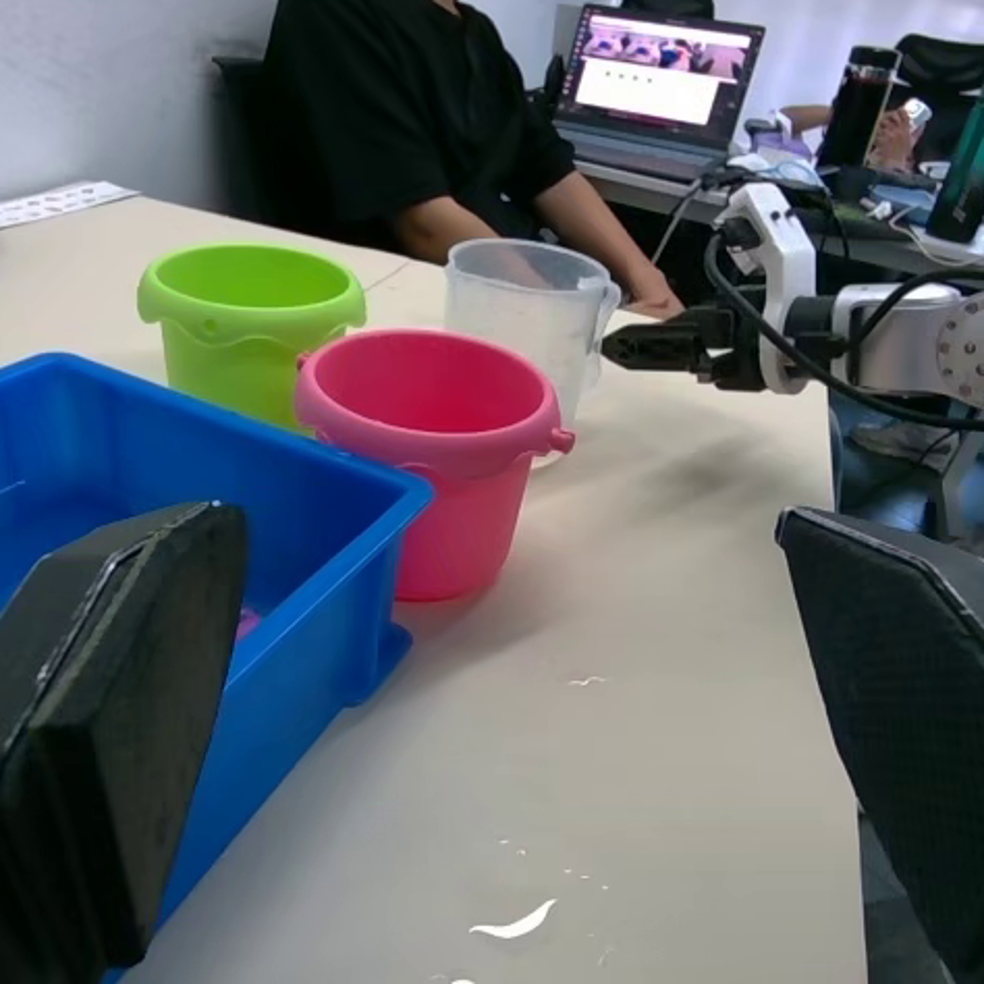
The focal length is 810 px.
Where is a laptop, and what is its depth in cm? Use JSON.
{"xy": [648, 65], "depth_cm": 140.3}
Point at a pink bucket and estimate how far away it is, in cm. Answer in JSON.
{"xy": [449, 407], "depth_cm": 42.5}
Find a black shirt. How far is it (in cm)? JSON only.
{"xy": [395, 92], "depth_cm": 99.3}
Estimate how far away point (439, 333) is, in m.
0.41
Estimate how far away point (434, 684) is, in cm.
34.0
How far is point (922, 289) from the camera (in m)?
0.43
